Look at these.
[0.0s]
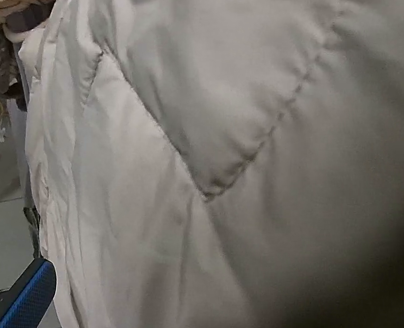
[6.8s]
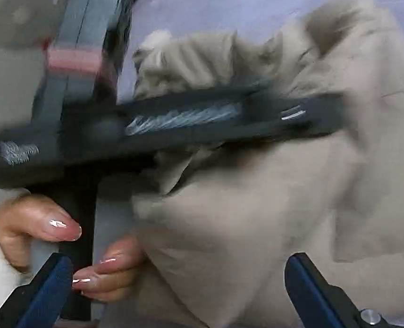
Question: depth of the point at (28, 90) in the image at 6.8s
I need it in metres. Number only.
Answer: 1.92

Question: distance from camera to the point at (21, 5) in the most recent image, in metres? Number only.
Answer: 1.61

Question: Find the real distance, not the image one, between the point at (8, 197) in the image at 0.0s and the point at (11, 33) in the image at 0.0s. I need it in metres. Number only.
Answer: 1.95

